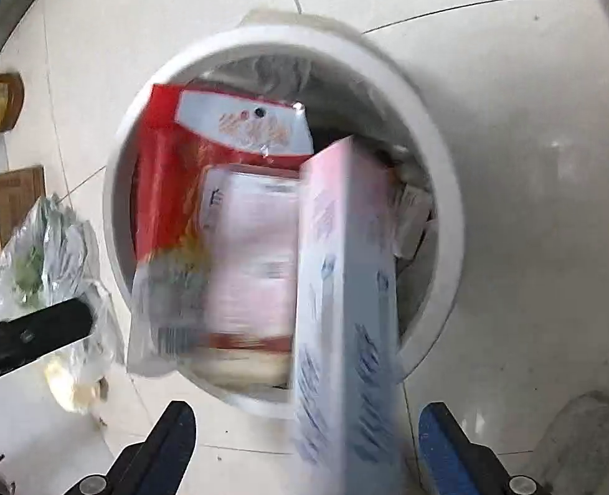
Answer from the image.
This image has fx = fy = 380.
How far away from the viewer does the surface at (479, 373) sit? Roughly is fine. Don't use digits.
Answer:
forty-two centimetres
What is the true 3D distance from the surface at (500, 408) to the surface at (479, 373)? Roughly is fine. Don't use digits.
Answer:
six centimetres
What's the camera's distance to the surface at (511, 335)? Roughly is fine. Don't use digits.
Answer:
thirty-nine centimetres
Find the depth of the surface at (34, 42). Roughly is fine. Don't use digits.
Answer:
sixty-seven centimetres
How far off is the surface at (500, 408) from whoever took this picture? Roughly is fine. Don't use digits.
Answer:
forty-one centimetres
